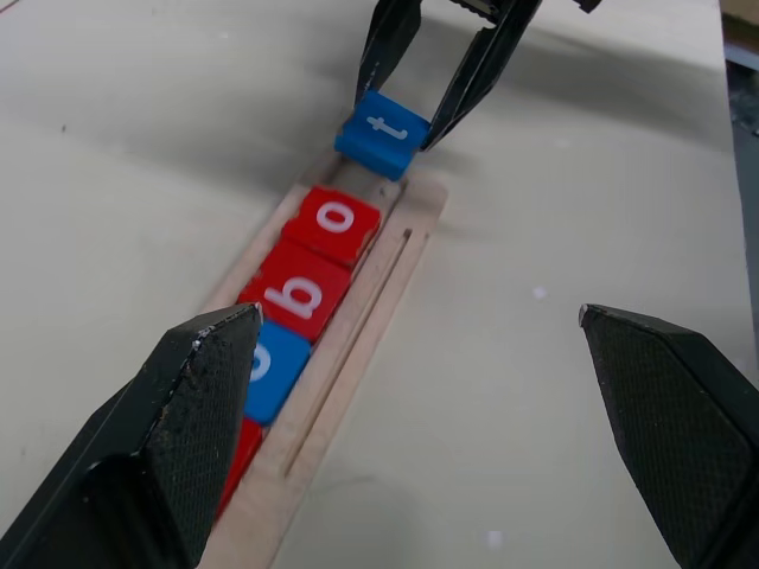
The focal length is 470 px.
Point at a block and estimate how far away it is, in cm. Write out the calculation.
Position in the image: (383, 135)
Edges: (351, 118), (413, 153)
Apparent size = √((413 − 351)² + (153 − 118)²) = 71 px
True size ≈ 2.9 cm
Depth = focal length × true size ÷ apparent size = 470 × 2.9 ÷ 71 = 19.2 cm
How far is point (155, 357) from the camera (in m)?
0.07
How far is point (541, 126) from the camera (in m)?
0.24
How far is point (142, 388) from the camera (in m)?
0.07
